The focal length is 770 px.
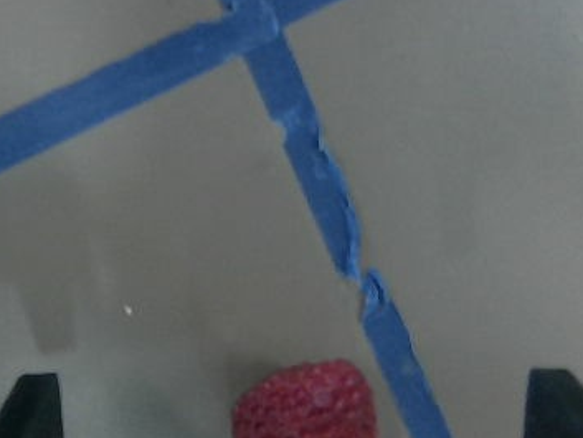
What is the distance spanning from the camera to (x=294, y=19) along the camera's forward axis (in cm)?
16.1

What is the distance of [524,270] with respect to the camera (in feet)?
0.638

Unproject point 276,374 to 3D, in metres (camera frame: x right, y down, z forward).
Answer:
(-0.003, 0.034, 0.168)

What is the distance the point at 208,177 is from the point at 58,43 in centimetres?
4.1

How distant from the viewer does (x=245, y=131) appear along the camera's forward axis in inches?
6.41

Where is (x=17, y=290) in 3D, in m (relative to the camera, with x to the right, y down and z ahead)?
(-0.056, 0.015, 0.155)

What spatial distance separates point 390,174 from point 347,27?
1.35 inches

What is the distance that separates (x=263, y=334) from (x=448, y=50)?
0.076m

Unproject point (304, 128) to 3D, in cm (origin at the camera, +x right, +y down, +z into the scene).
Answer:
(0.3, -2.0, 16.7)

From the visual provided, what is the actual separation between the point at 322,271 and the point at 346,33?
5.3 centimetres

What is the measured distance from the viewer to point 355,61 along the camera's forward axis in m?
0.167

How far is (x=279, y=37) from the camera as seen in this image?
0.526 feet

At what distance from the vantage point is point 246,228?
0.552 feet

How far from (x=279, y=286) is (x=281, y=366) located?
1.9 cm

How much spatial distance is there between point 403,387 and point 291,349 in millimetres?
32

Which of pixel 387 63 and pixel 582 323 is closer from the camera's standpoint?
pixel 387 63

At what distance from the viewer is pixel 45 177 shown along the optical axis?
152 mm

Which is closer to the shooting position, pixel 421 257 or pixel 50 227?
pixel 50 227

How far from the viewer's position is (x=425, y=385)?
193 mm

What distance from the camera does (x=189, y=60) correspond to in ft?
0.510
